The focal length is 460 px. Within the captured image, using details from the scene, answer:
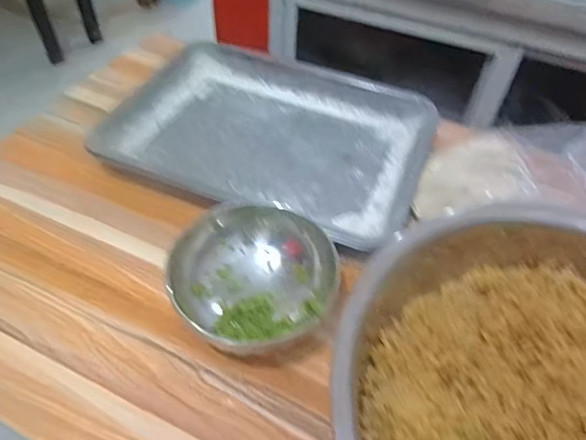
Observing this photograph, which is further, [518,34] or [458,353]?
[518,34]

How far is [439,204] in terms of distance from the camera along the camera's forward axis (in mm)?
522

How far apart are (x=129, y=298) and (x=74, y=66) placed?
2.05m

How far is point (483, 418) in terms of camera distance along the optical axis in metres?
0.35

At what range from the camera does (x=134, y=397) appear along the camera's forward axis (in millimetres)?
399

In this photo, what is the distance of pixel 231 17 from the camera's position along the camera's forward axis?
3.200 feet

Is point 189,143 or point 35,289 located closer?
point 35,289

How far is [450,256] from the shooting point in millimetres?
472

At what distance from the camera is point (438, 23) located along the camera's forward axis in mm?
861

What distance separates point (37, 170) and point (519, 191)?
579 mm

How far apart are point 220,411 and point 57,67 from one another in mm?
2167

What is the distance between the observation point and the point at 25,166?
1.931 feet

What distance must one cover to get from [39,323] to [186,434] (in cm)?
18.4

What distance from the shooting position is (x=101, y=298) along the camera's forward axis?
1.516 ft

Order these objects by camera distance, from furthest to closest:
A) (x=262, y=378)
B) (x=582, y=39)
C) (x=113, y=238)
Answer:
1. (x=582, y=39)
2. (x=113, y=238)
3. (x=262, y=378)

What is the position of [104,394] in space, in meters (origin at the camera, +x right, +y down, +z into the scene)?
(-0.165, 0.152, 0.400)

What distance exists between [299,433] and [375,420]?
78mm

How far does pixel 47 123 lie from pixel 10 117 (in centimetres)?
164.2

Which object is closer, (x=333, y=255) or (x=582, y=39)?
(x=333, y=255)

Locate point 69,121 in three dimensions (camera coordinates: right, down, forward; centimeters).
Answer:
(-31.8, -14.0, 65.1)

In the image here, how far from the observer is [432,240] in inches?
15.01

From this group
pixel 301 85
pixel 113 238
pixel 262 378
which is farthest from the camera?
pixel 301 85

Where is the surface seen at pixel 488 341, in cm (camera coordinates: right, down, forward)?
(16.1, 10.0, 37.7)
